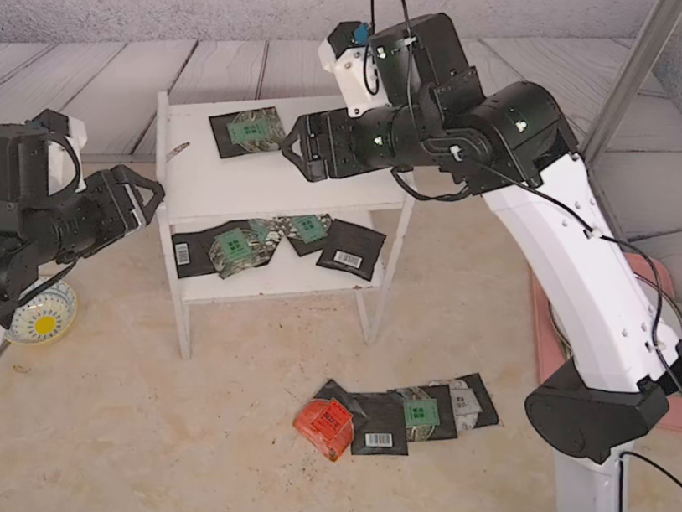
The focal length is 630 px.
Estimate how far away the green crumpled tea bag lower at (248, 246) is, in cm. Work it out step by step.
Actual span ≈ 10.8 cm
Opposite edges: (214, 262), (282, 231)
Apparent span = √((282 − 214)² + (262 − 231)²) = 75 px
Depth = focal length × actual span ÷ apparent span = 630 × 10.8 ÷ 75 = 90.7 cm
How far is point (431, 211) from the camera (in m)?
1.164
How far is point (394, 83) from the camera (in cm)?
52.4
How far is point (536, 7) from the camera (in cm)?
103.9
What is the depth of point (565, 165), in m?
0.474
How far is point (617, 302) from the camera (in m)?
0.471
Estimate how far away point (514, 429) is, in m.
0.892
